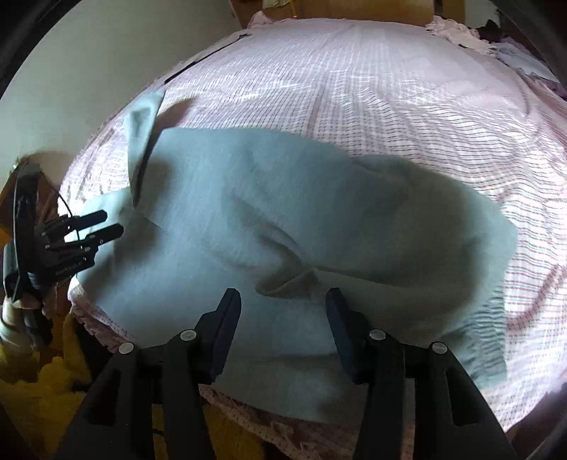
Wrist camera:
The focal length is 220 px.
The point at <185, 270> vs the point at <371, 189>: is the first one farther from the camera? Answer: yep
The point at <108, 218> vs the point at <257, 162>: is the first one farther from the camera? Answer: yep
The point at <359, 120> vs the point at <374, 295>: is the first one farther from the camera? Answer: yep
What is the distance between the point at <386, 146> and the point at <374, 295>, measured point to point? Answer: 5.3 inches
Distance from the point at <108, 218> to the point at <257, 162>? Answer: 10.1 inches
